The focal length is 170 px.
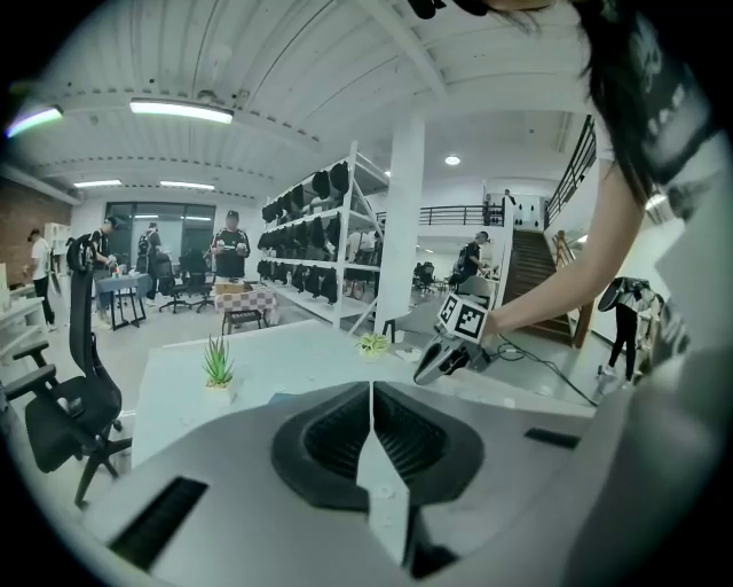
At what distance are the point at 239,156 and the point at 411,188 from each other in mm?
3250

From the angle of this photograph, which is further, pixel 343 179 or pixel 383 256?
pixel 383 256

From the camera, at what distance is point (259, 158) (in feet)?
7.878

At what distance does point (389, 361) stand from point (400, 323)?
0.936 metres

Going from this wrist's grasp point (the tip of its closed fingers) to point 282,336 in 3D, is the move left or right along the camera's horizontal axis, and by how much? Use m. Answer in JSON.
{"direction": "left", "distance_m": 0.313}

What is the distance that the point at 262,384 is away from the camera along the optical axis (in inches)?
12.73

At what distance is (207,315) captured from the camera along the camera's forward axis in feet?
7.372

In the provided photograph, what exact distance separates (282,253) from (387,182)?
1669 mm

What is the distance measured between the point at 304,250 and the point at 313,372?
5.593 ft

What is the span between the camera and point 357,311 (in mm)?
1586

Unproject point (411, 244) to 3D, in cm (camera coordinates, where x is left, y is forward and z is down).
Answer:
(-39.7, 150.7, -44.4)

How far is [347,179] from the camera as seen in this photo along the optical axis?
113.6cm

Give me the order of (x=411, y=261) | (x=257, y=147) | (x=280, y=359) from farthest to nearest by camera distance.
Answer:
(x=257, y=147), (x=411, y=261), (x=280, y=359)

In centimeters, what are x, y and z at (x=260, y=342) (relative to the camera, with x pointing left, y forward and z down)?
(35.3, 50.3, 16.0)

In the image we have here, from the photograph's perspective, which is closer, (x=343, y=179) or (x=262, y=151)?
(x=343, y=179)

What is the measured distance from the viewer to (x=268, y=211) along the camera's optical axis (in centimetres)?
208.8

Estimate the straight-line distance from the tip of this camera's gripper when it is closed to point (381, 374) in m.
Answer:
0.360

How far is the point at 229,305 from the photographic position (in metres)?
1.464

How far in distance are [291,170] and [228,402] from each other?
405.0 cm

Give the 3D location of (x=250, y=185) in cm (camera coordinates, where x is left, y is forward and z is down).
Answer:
(292.8, 338.1, -270.5)

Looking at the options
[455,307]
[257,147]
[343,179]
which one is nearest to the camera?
[455,307]

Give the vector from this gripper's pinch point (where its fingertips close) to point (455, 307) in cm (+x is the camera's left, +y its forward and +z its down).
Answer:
(-15.3, 18.8, -2.7)

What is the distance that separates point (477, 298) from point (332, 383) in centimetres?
271.0

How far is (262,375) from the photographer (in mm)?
353

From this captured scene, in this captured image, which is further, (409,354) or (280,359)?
(409,354)

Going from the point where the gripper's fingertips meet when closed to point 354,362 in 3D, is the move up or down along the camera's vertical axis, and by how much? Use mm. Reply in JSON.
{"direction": "down", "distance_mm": 145}

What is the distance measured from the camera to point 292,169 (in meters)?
2.886
